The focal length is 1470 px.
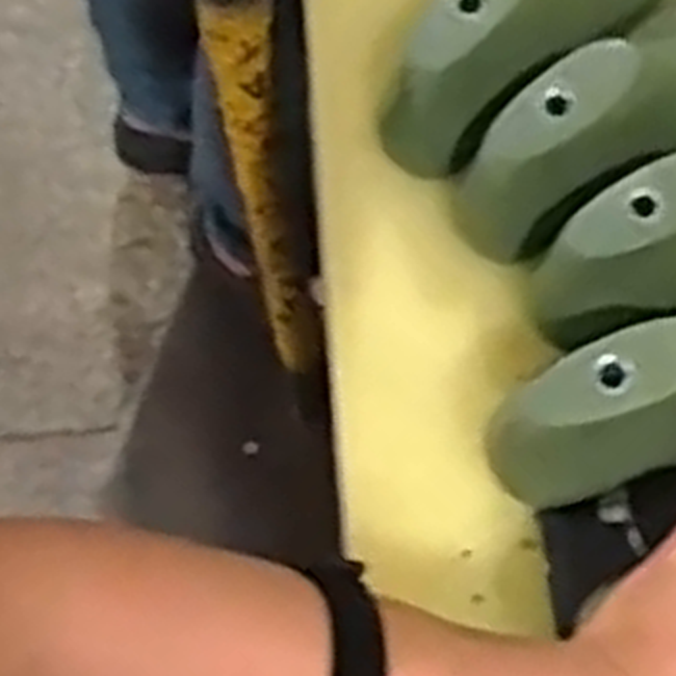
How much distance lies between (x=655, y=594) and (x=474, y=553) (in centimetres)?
14.3

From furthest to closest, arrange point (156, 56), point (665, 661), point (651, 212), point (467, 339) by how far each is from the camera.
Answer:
point (156, 56) → point (467, 339) → point (651, 212) → point (665, 661)

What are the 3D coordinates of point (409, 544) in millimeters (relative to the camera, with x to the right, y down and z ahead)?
(31, 89, 627)

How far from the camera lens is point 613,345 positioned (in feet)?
1.80

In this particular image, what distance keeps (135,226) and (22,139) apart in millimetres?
142

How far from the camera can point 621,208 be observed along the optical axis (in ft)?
1.97

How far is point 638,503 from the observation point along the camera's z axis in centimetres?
61.8

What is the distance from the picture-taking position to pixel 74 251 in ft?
4.75

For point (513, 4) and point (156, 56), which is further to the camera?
point (156, 56)

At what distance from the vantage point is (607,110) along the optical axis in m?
0.62

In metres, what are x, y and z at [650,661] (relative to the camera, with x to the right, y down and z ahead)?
(0.103, 0.107, 0.476)

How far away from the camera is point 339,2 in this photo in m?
0.75

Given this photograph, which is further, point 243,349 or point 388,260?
point 243,349

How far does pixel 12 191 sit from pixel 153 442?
0.29 meters

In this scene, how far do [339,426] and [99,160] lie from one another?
0.87m

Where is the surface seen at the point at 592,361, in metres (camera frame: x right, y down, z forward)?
(0.096, 0.009, 0.553)

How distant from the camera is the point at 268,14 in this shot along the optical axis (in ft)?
2.83

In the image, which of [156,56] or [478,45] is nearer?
[478,45]

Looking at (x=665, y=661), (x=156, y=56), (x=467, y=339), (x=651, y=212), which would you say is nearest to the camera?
(x=665, y=661)

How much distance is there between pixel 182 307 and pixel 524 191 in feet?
2.71

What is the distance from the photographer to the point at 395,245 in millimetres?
683

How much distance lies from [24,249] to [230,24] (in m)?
0.64

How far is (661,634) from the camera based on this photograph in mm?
480
